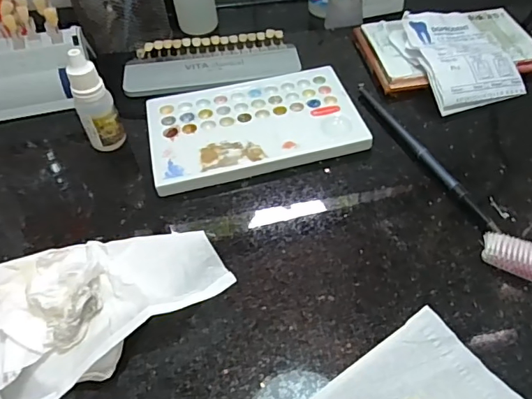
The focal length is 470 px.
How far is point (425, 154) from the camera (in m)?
0.34
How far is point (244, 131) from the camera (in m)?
0.35
